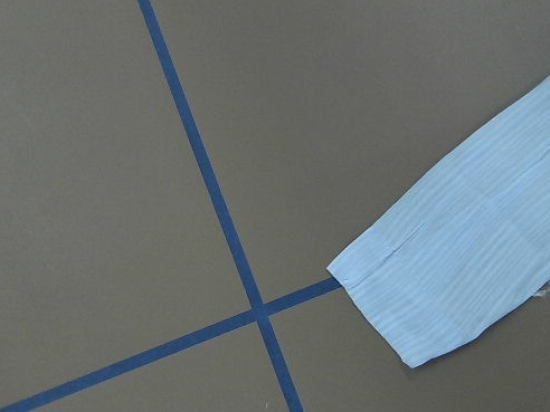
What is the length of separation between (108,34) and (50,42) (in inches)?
2.12

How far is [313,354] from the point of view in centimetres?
39.5

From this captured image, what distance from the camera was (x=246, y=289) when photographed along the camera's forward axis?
0.410 meters

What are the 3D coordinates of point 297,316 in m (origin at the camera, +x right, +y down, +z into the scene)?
(0.018, 0.086, 0.402)

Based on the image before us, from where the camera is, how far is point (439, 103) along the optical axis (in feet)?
1.382

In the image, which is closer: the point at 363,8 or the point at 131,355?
the point at 131,355

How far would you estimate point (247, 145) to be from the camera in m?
0.433

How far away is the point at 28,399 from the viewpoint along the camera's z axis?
0.413m

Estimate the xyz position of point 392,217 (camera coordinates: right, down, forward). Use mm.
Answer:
(93, 9, 407)

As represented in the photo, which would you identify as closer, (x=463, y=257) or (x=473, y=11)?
(x=463, y=257)

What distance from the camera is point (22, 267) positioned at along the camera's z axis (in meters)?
0.435

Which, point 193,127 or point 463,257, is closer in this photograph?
point 463,257

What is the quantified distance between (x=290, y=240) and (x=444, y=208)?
0.123m

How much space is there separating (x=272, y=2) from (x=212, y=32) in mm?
57

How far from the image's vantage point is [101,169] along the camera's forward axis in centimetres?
44.4

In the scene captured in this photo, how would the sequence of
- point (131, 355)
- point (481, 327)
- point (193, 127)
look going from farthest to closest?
point (193, 127) → point (131, 355) → point (481, 327)

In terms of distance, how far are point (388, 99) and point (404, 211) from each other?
9.4cm

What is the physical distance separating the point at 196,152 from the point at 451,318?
0.794ft

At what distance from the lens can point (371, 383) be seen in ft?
1.267

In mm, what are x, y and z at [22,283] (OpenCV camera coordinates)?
(-208, 64, 432)

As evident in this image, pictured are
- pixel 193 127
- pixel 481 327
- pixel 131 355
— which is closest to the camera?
pixel 481 327

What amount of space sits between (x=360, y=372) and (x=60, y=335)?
24.1cm

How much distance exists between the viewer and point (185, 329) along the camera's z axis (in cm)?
41.0
